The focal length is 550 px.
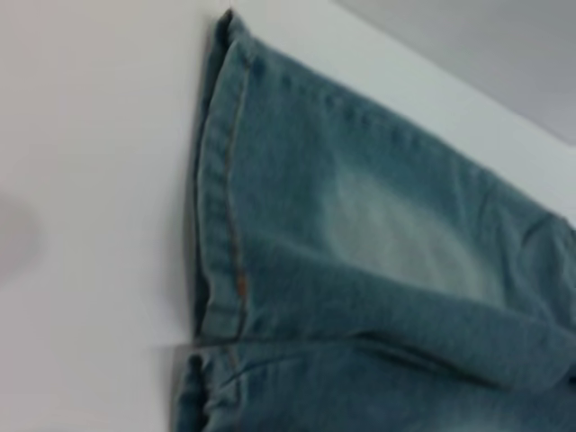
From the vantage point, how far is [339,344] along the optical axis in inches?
10.11

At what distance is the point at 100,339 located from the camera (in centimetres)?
19.7

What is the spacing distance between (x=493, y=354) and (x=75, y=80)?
246 mm

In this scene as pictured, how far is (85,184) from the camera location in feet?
0.717

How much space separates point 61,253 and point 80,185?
3.0 cm

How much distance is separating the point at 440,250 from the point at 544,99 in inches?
11.42

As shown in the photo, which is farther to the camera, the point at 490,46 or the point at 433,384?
the point at 490,46

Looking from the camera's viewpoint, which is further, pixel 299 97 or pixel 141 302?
pixel 299 97

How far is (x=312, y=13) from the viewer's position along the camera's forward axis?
15.45 inches

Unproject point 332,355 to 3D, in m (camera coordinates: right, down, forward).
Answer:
(0.023, 0.063, 0.253)

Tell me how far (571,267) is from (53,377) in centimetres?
43.5

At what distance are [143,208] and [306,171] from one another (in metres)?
0.109

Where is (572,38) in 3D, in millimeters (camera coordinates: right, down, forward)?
(253, -157, 481)

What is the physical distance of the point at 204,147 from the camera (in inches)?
10.39

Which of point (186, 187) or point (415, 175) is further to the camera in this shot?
point (415, 175)

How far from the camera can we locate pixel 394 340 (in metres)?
0.266

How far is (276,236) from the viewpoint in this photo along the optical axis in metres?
0.263

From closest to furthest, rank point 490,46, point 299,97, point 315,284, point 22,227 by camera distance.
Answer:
point 22,227
point 315,284
point 299,97
point 490,46

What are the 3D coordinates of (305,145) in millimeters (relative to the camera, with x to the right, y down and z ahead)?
(14, -43, 320)

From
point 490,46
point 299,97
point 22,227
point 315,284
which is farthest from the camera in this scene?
point 490,46

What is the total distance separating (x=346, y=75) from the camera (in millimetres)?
388

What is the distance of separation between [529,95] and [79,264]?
1.633 ft

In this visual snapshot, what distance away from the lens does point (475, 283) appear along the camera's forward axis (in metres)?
0.380
